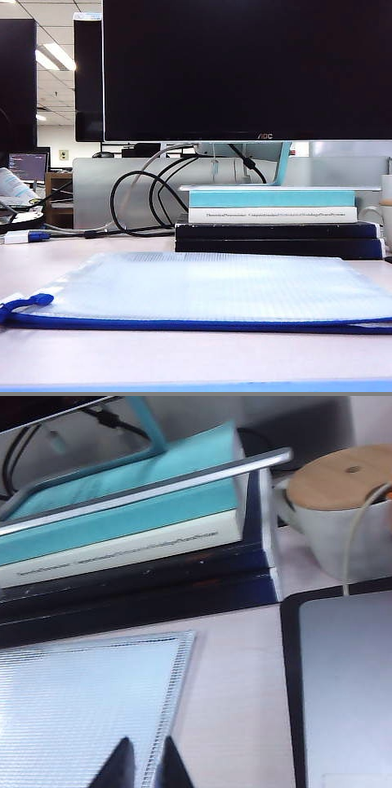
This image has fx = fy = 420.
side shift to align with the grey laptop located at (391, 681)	Right: 11.5 centimetres.
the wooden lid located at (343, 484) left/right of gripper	Right.
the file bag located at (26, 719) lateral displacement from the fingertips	Left: 12.1 centimetres.
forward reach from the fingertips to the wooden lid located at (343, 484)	24.9 centimetres.
